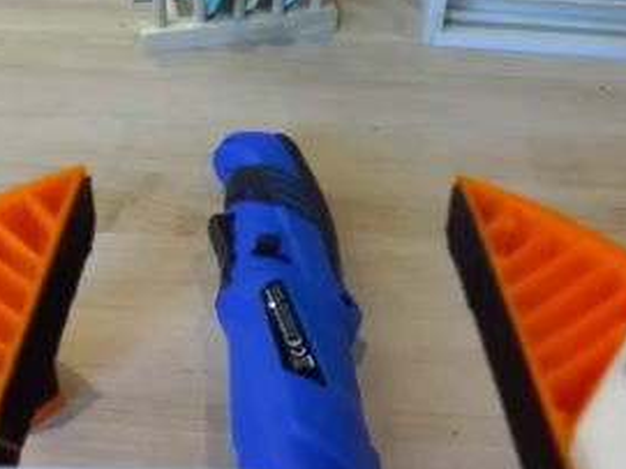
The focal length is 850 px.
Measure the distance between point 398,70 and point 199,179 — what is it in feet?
0.512

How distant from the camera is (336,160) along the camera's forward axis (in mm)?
452

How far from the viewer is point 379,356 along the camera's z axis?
0.363 meters

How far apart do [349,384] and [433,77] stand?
260 millimetres

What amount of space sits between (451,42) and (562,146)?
111 mm

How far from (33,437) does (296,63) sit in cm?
28.4

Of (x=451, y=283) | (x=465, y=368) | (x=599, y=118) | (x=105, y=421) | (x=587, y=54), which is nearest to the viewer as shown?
(x=105, y=421)

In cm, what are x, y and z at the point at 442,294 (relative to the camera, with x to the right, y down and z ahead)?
(5.8, 2.6, 38.9)

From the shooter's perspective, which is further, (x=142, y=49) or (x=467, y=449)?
(x=142, y=49)

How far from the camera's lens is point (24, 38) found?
52.4 centimetres

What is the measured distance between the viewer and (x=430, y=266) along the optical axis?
1.317 feet

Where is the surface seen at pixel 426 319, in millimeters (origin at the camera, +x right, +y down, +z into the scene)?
(49, 37, 378)

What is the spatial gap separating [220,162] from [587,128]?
0.706 feet

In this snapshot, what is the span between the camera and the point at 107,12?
553 mm

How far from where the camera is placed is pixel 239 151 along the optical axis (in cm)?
40.0

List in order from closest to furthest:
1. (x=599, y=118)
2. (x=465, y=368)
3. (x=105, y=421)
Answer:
1. (x=105, y=421)
2. (x=465, y=368)
3. (x=599, y=118)

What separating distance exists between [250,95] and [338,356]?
22.2cm

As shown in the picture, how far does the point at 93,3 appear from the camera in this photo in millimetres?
559

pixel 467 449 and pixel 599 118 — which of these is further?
pixel 599 118

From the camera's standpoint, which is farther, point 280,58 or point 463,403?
point 280,58

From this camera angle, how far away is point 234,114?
478 mm

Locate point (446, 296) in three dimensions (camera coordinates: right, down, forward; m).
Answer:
(0.059, 0.027, 0.388)

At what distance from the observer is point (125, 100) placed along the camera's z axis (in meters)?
0.482
